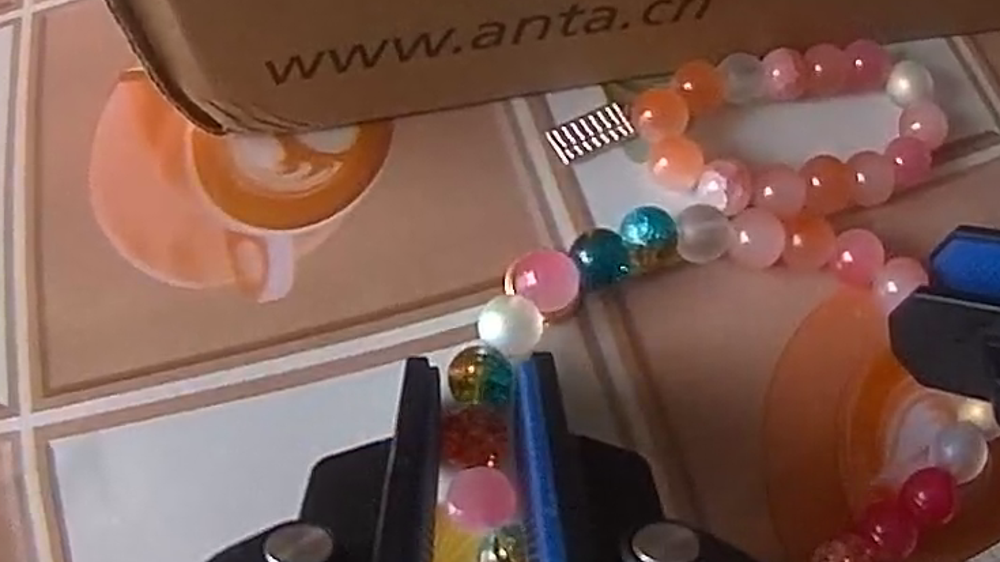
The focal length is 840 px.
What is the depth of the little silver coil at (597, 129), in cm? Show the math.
Real size ≈ 1.6 cm
Edge pixels: (550, 150), (629, 116)
Size in pixels = √((629 - 550)² + (150 - 116)²) = 86 px
Distance from the camera = focal length × real size / size in pixels = 840 × 1.6 / 86 = 15.6 cm
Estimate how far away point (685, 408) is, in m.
0.126
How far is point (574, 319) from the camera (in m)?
0.134
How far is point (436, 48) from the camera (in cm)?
13.6
